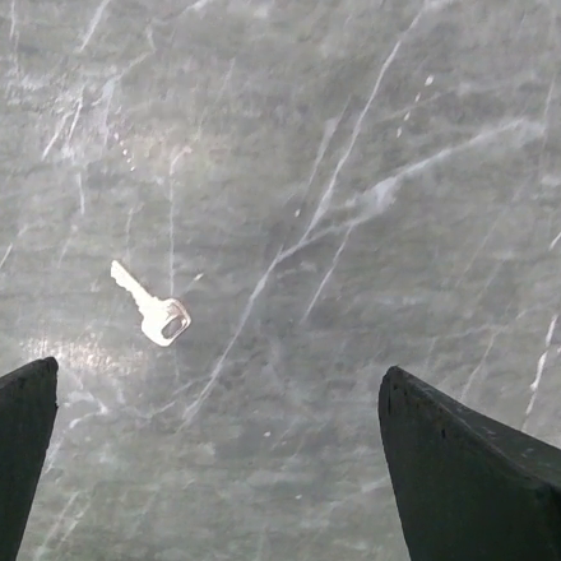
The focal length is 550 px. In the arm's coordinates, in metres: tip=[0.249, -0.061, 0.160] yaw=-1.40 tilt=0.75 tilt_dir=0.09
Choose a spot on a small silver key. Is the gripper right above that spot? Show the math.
Small silver key: pixel (163, 313)
Where the gripper would land: (209, 301)
Error right in the picture ≈ -0.026 m
Error up in the picture ≈ -0.007 m
Picture right, in the arm's axes = (cos(yaw), sin(yaw)) = (cos(-1.40), sin(-1.40)) = (0.170, -0.985)
Picture up, in the arm's axes = (-sin(yaw), cos(yaw)) = (0.985, 0.170)
Move = error right × picture right + error up × picture up = -0.026 × (0.170, -0.985) + (-0.007) × (0.985, 0.170) = (-0.011, 0.024) m
Goal = tip + move = (0.249, -0.061) + (-0.011, 0.024) = (0.238, -0.037) m
Length of the move = √((-0.011)² + 0.024²) = 0.026 m
Lined up (within 0.02 m)? 0.026 ≥ 0.02, so no
